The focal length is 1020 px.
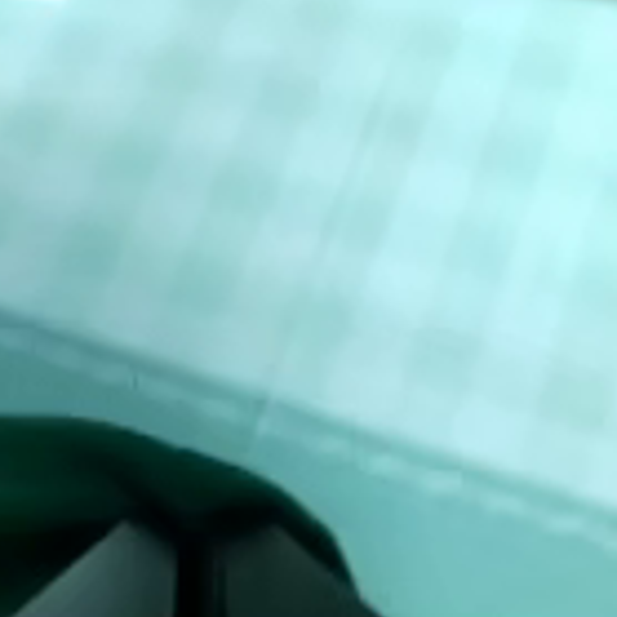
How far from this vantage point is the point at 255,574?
150 millimetres

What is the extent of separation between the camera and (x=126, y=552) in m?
0.154

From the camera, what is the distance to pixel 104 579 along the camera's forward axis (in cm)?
14.5

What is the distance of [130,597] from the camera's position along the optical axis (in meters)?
0.139
